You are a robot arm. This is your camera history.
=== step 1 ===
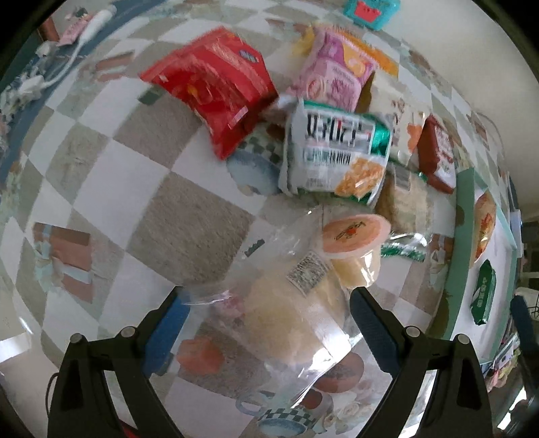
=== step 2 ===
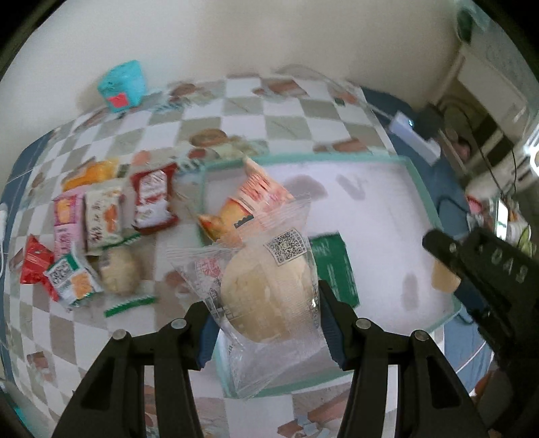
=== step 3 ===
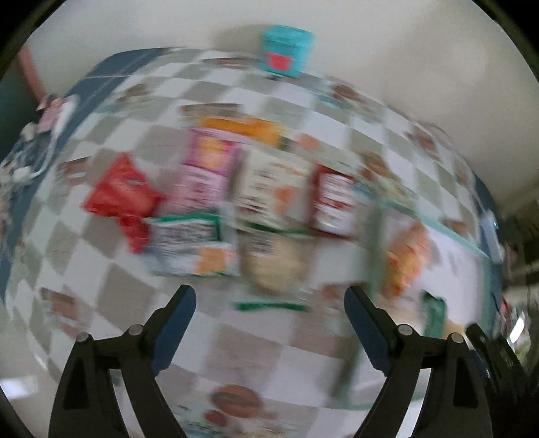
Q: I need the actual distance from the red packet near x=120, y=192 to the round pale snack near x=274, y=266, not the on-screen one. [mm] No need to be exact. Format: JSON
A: {"estimate_mm": 157}
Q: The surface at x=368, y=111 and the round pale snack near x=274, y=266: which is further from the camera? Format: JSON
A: {"estimate": "surface at x=368, y=111"}
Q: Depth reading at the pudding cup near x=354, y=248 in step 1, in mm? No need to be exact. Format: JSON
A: {"estimate_mm": 100}
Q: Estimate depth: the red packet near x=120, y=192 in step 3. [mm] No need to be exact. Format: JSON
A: {"estimate_mm": 151}
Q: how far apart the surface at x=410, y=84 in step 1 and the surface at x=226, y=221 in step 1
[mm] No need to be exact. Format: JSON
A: {"estimate_mm": 297}
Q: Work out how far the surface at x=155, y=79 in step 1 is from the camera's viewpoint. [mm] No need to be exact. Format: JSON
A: {"estimate_mm": 80}
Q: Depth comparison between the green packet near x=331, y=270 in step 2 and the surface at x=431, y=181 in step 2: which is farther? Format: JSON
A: {"estimate": "surface at x=431, y=181 in step 2"}
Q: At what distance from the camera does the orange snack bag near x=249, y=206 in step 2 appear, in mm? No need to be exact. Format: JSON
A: {"estimate_mm": 183}
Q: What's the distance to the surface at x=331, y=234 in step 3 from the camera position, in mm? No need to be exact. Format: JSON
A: {"estimate_mm": 196}
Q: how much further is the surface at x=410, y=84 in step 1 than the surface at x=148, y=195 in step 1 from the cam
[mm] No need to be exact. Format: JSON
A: {"estimate_mm": 59}
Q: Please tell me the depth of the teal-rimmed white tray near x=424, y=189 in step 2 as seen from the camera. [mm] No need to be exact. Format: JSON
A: {"estimate_mm": 227}
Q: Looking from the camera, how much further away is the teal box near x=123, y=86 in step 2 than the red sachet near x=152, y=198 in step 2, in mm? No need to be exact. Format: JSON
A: {"estimate_mm": 39}
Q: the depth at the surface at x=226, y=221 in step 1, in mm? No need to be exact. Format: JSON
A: {"estimate_mm": 124}
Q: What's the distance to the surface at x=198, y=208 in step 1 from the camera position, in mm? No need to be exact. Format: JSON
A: {"estimate_mm": 122}
